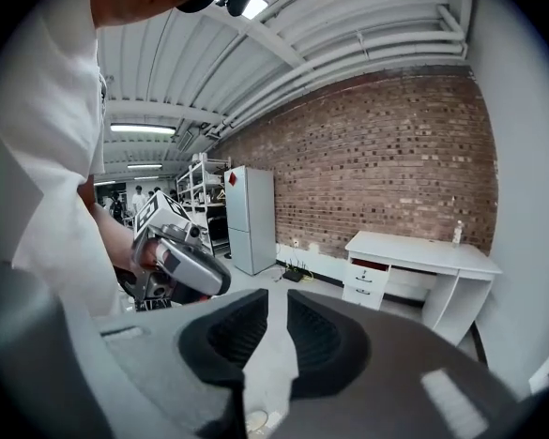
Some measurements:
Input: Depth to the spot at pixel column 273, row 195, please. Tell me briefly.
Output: That's 2.16 m.
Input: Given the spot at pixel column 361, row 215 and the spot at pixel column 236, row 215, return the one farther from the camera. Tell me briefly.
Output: The spot at pixel column 236, row 215, it's more distant.
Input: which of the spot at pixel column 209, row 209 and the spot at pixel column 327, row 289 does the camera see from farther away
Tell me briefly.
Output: That would be the spot at pixel column 209, row 209.
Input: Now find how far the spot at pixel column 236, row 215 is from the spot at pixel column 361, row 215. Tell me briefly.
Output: Looks like 1.60 m.
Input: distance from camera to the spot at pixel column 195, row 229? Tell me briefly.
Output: The spot at pixel column 195, row 229 sits about 0.22 m away.
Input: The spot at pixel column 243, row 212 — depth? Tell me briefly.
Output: The depth is 1.85 m.
